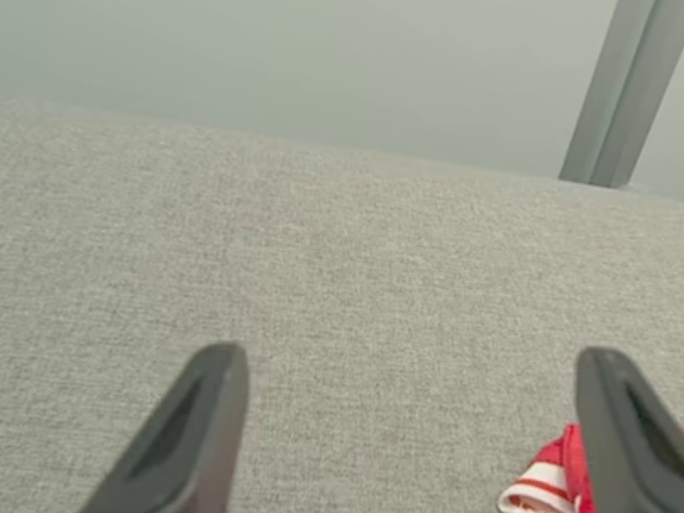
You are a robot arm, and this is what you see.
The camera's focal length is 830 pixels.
- The spot at 342,293 further away than the spot at 87,363? (Y/N)
- Y.
- Figure out whether the spot at 375,183 or the spot at 117,363 is nearer the camera. Answer in a sentence.
- Between the spot at 117,363 and the spot at 375,183, the one more in the foreground is the spot at 117,363.
- Find the distance between the spot at 165,307 and the camera. Answer in a sentence.
- From the viewpoint of this photo, the spot at 165,307 is 0.290 meters away.
